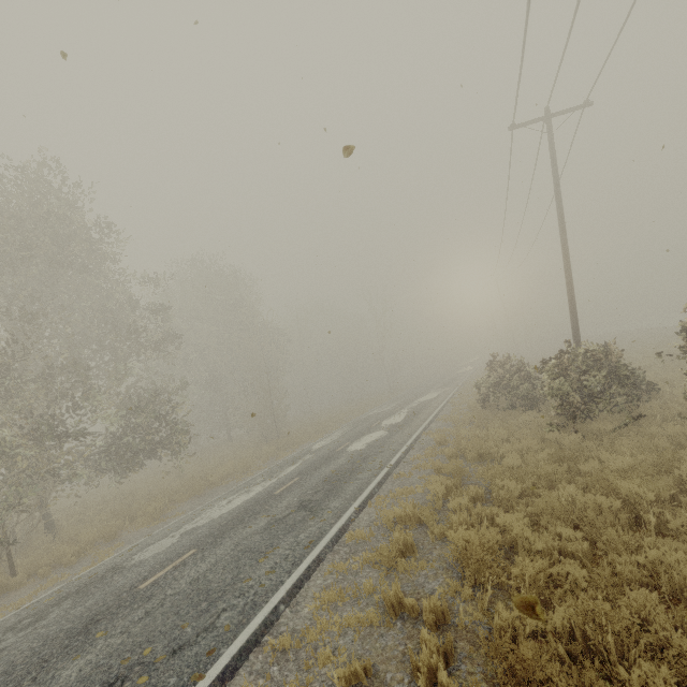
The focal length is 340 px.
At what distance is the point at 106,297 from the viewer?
18.1 m

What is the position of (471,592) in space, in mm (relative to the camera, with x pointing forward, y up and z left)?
(5125, -3708, -1914)

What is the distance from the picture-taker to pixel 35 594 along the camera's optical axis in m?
9.25

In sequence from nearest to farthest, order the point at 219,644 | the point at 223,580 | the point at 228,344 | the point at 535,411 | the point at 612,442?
1. the point at 219,644
2. the point at 223,580
3. the point at 612,442
4. the point at 535,411
5. the point at 228,344

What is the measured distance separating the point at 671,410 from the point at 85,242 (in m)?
22.3

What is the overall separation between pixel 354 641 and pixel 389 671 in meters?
0.72

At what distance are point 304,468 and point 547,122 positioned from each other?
1749cm

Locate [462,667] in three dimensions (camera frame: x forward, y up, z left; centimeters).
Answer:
(402, -378, -139)

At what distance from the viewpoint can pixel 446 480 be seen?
880cm

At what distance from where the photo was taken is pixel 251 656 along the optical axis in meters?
4.95

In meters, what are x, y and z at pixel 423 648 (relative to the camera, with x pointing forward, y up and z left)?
(3.96, -3.52, -0.92)

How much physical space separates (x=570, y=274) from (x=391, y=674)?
47.4ft

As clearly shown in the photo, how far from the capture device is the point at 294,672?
453 centimetres

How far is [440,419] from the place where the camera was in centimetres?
1889

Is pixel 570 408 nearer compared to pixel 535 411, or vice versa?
pixel 570 408

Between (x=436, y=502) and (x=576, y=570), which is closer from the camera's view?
(x=576, y=570)

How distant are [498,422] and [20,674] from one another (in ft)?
47.1

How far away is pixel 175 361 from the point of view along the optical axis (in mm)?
31844

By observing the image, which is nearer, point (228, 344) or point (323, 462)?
point (323, 462)

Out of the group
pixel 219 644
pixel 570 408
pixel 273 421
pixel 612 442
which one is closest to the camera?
pixel 219 644

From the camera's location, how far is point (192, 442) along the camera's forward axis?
32438mm

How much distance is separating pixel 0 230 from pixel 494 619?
1740 centimetres
